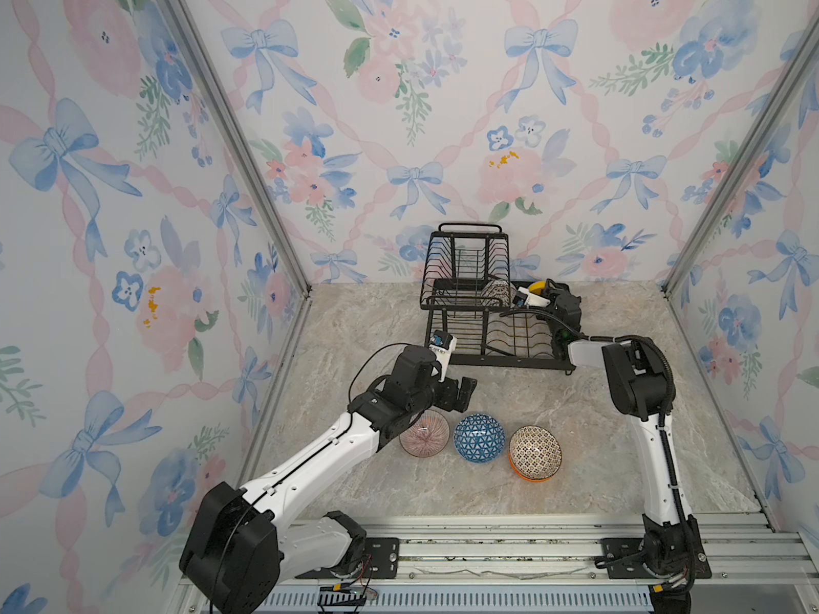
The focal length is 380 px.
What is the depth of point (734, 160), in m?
0.937
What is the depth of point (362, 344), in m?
1.091
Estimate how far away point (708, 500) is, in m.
0.831
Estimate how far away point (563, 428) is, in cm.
93.5
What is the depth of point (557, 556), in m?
0.770
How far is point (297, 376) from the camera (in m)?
1.028
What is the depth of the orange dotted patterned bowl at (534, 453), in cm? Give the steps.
Actual size ≈ 12.1 cm
Edges: (522, 478), (547, 428)
Size in the image = √((547 - 522)² + (478 - 428)²) = 56 px
Depth = focal length × actual size / size in the image = 380 × 12.1 / 56 = 82.1 cm
